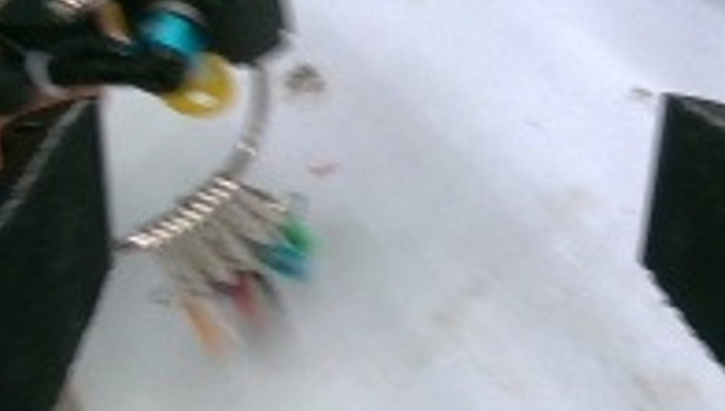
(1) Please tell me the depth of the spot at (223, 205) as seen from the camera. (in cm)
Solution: 22.7 cm.
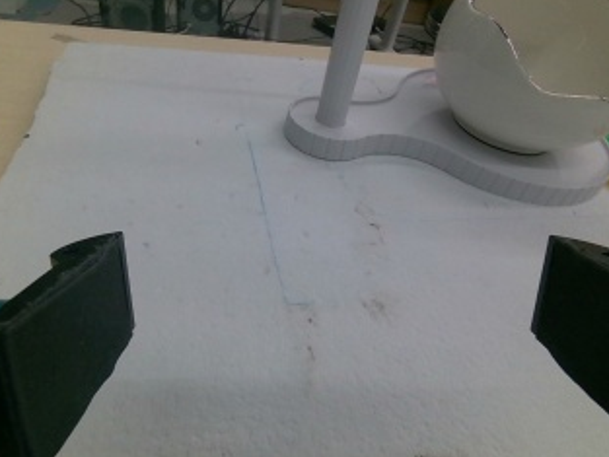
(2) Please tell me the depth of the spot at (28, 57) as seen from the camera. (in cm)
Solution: 33.7 cm.
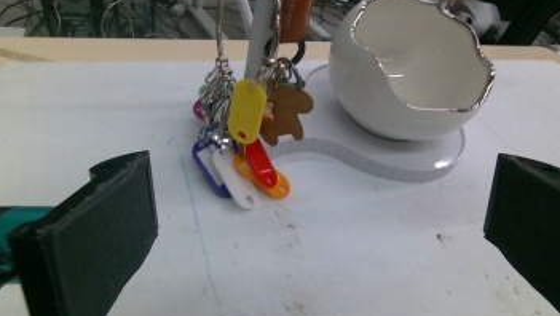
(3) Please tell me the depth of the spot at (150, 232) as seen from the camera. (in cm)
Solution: 8.7 cm.
